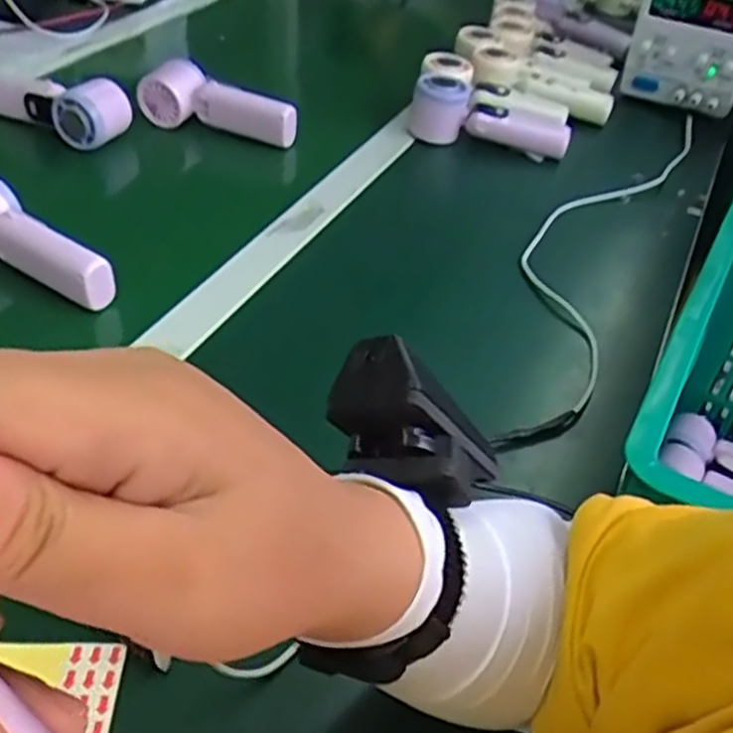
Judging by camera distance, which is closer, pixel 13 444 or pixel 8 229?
pixel 13 444

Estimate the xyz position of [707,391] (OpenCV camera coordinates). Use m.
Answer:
(0.388, 0.029, 0.871)

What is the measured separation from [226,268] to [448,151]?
27.7 centimetres

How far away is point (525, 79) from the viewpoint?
35.63 inches

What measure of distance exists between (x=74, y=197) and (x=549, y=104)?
0.528m

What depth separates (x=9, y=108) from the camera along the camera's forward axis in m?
0.794

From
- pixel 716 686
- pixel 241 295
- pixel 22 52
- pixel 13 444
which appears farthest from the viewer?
pixel 22 52

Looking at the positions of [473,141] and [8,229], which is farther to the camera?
[473,141]

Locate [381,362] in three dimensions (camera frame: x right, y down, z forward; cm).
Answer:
(0.5, -0.1, 24.2)

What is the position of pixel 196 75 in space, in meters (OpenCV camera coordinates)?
(-0.181, -0.309, 0.816)

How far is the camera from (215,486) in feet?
0.476

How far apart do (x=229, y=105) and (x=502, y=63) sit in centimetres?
32.8

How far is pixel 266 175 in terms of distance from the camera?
2.725 ft

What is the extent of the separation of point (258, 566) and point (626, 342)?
501 millimetres

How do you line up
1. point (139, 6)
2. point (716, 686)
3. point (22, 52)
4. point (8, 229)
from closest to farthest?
point (716, 686)
point (8, 229)
point (22, 52)
point (139, 6)

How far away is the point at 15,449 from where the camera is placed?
0.439 ft

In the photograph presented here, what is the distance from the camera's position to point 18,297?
2.036 feet

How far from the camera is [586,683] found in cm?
27.2

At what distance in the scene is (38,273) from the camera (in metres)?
0.581

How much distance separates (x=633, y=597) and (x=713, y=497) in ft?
0.544

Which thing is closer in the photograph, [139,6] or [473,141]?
[473,141]

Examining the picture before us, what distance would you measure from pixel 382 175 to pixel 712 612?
62.3cm

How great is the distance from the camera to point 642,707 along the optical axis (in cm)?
25.2
